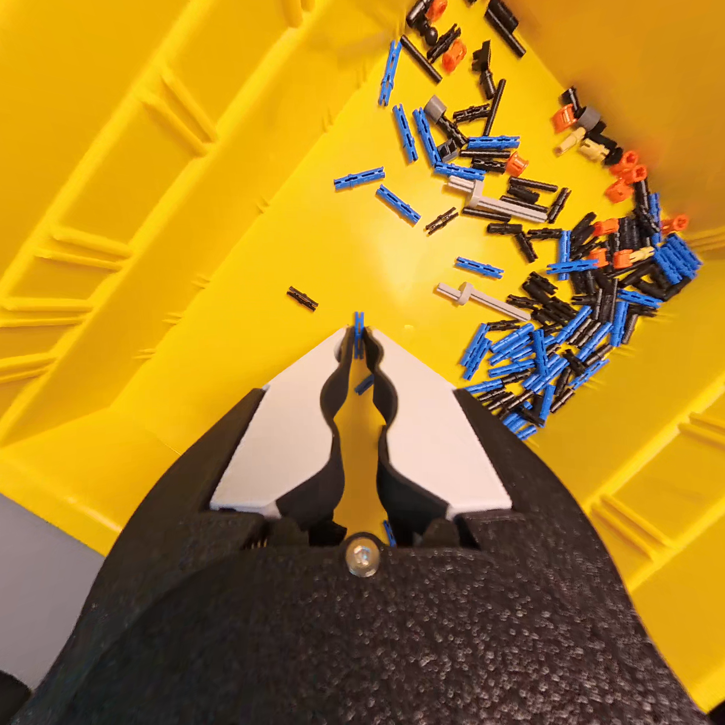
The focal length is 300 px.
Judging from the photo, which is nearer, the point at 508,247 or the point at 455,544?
the point at 455,544

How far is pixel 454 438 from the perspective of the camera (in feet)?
0.261

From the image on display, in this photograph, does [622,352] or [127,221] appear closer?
[127,221]

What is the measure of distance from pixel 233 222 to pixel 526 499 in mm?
144

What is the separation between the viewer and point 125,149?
7.6 cm

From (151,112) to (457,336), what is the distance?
0.140 metres

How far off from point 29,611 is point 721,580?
13.38 inches

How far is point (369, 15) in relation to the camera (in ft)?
0.356

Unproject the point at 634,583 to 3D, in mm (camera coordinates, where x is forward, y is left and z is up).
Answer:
(103, -92, -75)

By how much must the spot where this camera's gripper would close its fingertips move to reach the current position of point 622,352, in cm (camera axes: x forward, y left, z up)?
(0.7, -13.6, -0.9)

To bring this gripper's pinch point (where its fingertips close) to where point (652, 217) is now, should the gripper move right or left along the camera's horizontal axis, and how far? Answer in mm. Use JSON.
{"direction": "right", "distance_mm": 137}

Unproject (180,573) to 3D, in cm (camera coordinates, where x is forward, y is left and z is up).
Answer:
(5.3, 3.2, -3.7)

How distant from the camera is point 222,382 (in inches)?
6.25

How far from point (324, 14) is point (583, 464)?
0.195m

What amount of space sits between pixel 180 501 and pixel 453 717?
58mm

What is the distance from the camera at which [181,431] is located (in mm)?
163

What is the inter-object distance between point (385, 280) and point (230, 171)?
0.077 m

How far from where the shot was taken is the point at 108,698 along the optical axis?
0.038 metres

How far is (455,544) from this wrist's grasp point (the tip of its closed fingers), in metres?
0.109

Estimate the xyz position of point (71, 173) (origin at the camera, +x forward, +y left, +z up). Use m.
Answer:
(0.071, 0.068, 0.044)

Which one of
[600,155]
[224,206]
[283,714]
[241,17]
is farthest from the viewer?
[600,155]

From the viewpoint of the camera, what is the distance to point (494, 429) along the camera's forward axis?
0.082m

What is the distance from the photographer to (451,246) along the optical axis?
5.88 inches

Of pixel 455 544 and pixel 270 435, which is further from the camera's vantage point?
pixel 270 435

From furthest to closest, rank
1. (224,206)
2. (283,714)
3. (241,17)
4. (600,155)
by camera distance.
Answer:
(600,155)
(224,206)
(241,17)
(283,714)

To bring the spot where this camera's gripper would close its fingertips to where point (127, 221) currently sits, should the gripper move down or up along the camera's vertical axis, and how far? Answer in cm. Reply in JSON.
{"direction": "up", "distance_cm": 2.8}

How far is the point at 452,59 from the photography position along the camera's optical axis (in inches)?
5.12
